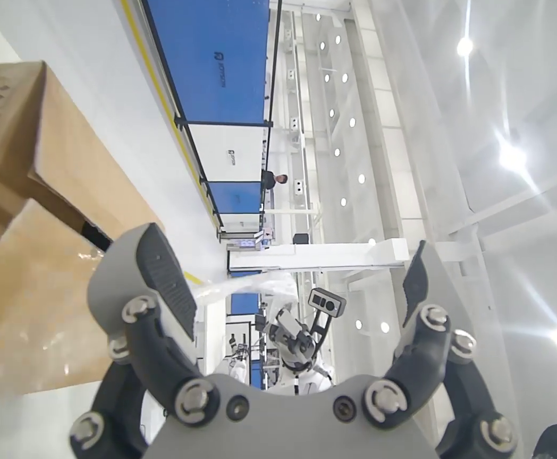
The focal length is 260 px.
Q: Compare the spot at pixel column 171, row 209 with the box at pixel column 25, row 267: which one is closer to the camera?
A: I'd say the box at pixel column 25, row 267.
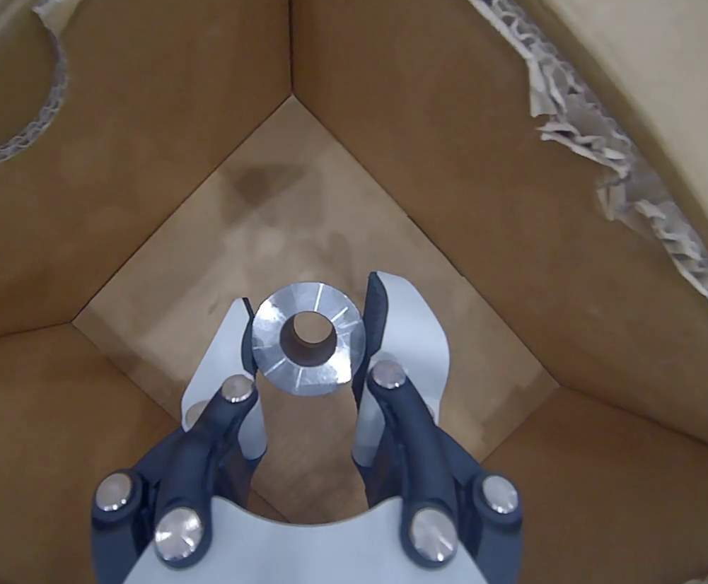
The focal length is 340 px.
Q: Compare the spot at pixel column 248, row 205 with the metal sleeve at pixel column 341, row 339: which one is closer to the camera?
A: I'd say the metal sleeve at pixel column 341, row 339.
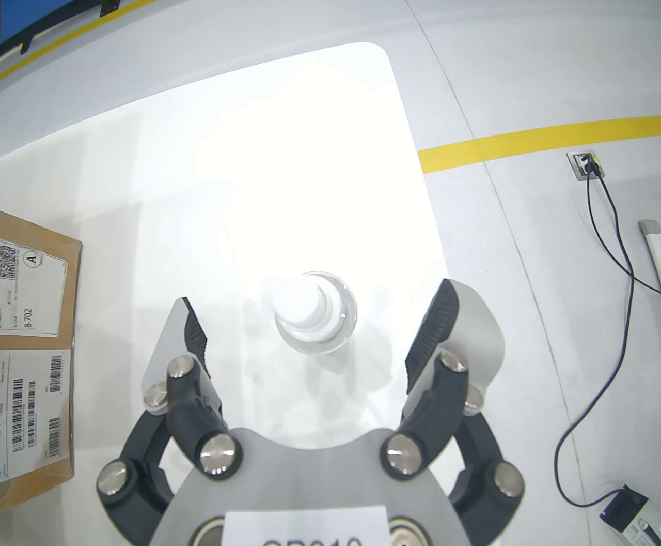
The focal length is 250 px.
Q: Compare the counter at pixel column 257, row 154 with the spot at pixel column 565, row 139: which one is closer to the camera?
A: I'd say the counter at pixel column 257, row 154.
